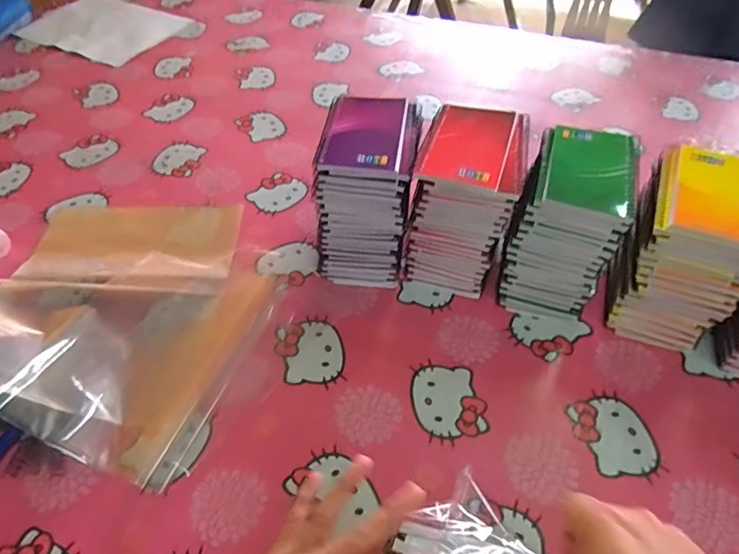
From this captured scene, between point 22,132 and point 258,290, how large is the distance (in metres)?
0.55

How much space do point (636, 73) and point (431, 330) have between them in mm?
730

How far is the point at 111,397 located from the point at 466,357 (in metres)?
0.37

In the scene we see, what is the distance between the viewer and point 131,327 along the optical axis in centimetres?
57.3

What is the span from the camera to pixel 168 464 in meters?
0.48

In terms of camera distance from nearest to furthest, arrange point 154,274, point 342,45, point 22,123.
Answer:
point 154,274, point 22,123, point 342,45

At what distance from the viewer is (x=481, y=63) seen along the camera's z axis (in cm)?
100.0

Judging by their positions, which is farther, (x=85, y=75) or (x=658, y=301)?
(x=85, y=75)

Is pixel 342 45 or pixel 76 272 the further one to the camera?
pixel 342 45

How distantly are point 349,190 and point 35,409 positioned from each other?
1.195 feet

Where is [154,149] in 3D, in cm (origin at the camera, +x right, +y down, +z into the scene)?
(-33.3, -19.7, 79.2)

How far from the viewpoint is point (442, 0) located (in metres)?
1.98

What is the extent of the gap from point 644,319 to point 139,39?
102.9 centimetres

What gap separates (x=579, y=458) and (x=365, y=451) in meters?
0.20

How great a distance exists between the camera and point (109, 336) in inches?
22.09

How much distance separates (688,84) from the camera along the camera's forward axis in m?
0.94

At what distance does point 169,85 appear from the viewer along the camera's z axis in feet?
3.04

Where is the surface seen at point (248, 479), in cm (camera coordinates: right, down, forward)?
(-11.2, 18.8, 47.6)

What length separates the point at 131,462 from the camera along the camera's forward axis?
48.3 cm

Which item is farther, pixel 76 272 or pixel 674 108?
pixel 674 108

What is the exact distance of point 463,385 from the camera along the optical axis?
0.54 meters

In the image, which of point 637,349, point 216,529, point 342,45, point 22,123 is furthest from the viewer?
point 342,45

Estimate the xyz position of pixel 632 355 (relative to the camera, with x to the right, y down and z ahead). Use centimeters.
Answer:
(28.8, 8.5, 56.0)
